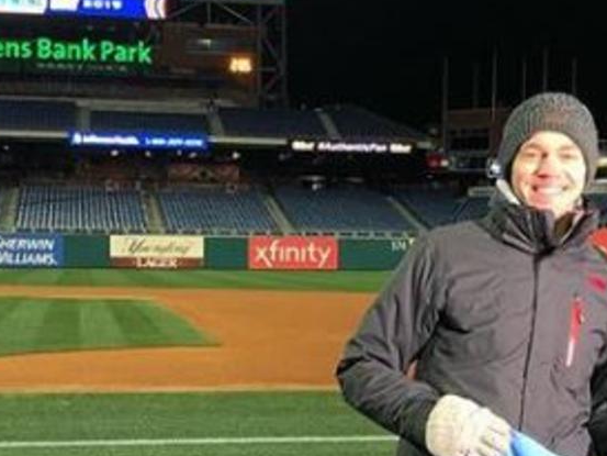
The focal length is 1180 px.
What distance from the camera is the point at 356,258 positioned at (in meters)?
47.2

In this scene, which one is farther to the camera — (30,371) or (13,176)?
(13,176)

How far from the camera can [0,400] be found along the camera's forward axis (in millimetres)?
11341

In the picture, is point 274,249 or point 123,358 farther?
point 274,249

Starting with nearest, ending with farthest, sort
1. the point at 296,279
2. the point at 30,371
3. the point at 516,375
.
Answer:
the point at 516,375, the point at 30,371, the point at 296,279

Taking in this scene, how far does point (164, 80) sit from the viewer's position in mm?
59943

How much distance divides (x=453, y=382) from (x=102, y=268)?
43.5 m

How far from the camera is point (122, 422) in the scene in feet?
33.0

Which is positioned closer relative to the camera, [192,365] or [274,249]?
[192,365]

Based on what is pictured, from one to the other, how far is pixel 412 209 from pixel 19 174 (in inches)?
793

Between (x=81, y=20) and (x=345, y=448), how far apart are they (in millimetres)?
49301

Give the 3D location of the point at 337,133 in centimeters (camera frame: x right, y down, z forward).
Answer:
(178, -491, 6176)

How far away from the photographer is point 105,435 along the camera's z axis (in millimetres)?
9339

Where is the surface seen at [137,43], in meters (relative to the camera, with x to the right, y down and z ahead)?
(-8.01, -8.92, 58.08)

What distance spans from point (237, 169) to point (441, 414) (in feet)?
199

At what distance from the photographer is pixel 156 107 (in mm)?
59949

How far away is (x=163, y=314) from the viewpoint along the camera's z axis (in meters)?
22.9

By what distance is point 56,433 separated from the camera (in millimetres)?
9439

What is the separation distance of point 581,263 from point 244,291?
28.3m

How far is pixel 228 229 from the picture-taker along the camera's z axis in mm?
54026

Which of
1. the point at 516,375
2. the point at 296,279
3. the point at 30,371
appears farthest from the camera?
the point at 296,279

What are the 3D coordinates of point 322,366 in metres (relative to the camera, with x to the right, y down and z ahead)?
(0.23, 1.73, 14.75)

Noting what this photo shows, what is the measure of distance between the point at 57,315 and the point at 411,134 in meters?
44.3
